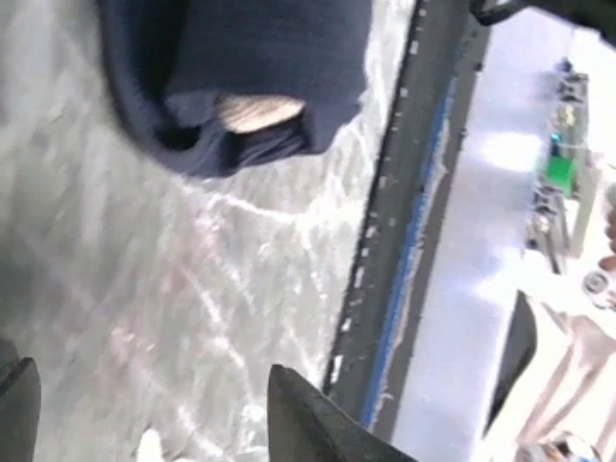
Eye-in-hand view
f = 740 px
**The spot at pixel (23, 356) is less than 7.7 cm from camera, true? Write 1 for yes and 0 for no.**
0

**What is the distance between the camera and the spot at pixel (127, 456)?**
About 18.5 cm

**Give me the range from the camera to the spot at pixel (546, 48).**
About 69.2 cm

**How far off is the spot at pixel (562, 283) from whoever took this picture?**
About 117.3 cm

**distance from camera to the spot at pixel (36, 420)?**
About 13.9 cm

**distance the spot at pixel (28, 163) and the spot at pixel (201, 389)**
About 10.3 cm

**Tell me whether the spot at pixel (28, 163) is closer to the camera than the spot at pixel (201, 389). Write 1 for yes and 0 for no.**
1

